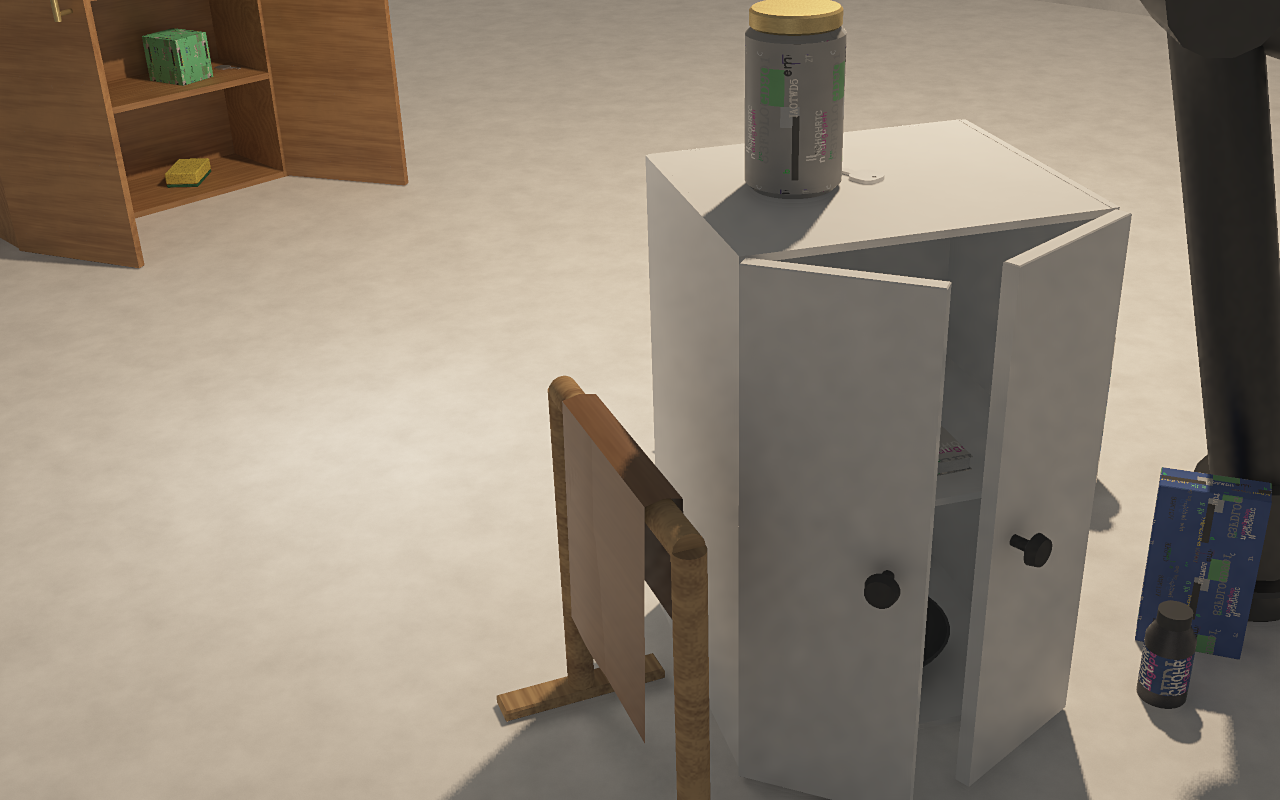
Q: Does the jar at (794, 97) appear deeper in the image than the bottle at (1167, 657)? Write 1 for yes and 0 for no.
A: 0
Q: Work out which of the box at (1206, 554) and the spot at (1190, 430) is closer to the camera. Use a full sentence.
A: In the depth comparison of the box at (1206, 554) and the spot at (1190, 430), the closer one is the box at (1206, 554).
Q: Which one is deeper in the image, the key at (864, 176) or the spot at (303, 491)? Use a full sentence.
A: Of the spot at (303, 491) and the key at (864, 176), the one with the larger depth is the spot at (303, 491).
